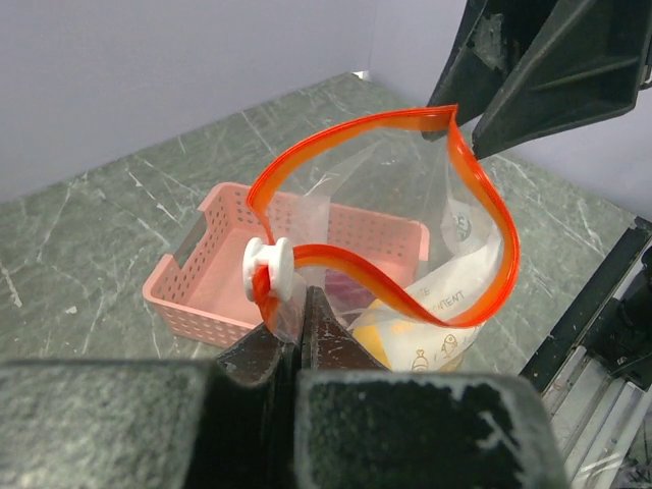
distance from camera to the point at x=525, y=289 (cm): 55.9
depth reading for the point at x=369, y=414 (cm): 3.4
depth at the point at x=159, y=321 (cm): 49.4
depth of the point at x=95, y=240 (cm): 57.9
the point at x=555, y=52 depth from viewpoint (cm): 17.4
